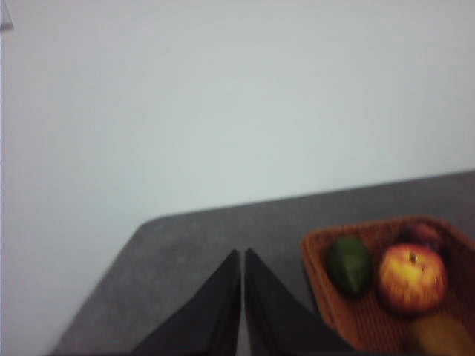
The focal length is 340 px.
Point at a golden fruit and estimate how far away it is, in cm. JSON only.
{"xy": [439, 335], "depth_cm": 28.2}
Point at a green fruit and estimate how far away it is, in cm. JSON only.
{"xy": [349, 265], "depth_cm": 40.0}
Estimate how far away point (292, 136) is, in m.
0.72
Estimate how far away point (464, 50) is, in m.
0.68
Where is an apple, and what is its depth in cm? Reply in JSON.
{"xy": [410, 279], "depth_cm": 34.2}
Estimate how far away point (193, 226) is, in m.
0.71
